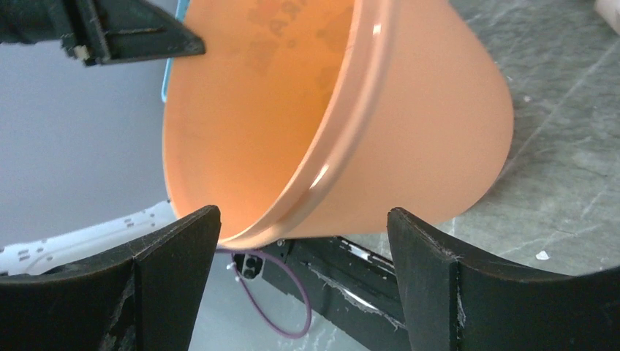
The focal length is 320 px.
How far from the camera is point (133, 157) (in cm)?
67.2

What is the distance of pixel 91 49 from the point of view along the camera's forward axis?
0.257m

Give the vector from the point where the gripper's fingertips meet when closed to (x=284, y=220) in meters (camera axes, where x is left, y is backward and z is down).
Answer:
(0.010, -0.011, 0.005)

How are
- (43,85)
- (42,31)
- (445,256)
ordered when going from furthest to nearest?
1. (43,85)
2. (42,31)
3. (445,256)

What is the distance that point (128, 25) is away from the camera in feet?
0.855

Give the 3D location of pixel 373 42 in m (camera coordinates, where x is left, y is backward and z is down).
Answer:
(-0.024, -0.131, -0.055)

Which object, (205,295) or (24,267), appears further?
(205,295)

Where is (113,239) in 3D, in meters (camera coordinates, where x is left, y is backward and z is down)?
(0.253, -0.394, 0.082)

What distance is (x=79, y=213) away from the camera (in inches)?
24.62

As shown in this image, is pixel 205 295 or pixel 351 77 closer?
pixel 351 77

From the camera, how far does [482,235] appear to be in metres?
0.345

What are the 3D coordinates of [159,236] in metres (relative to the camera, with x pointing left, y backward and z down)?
(0.051, -0.103, 0.020)

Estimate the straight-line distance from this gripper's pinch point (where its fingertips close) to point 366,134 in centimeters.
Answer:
4.7

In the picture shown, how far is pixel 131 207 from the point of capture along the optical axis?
698mm

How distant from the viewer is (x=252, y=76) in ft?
1.034

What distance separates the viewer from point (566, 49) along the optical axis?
0.311m

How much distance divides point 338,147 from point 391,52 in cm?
4.7

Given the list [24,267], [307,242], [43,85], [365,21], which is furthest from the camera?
[43,85]

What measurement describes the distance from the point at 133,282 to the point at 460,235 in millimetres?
352

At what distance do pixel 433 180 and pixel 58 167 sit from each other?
670 mm

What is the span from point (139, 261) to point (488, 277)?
8.5 centimetres

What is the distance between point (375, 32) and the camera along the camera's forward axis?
131 mm

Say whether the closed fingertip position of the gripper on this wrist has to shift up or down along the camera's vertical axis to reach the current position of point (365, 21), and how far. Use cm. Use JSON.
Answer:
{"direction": "up", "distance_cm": 8.0}

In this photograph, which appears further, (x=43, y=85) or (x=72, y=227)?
(x=72, y=227)

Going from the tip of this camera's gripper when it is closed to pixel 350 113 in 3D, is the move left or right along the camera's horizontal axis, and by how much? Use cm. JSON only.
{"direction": "right", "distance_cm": 2.1}

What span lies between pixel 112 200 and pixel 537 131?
747 mm

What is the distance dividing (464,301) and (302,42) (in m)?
0.294
